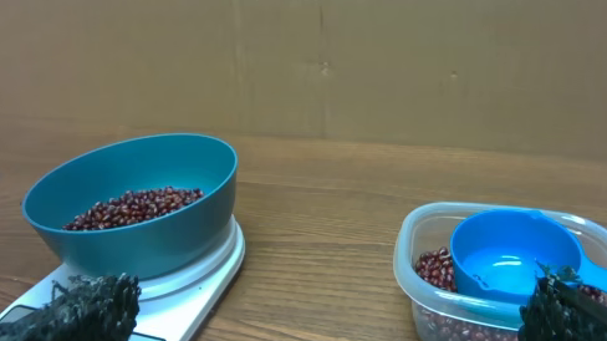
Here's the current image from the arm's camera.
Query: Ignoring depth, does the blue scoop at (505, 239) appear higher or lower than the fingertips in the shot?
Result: higher
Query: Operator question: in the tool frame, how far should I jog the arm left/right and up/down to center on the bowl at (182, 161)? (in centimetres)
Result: left 16 cm, down 11 cm
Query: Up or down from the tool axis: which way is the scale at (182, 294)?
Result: down
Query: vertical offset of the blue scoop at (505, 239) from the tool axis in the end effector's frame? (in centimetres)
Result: down 13 cm
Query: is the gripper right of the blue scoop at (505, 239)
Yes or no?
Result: no
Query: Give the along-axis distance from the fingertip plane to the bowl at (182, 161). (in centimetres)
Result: 30 cm
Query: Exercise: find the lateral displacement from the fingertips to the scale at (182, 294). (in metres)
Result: left 0.12 m
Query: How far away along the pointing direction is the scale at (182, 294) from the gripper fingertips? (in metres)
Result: 0.17 m
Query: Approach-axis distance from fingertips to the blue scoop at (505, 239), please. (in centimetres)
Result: 20 cm
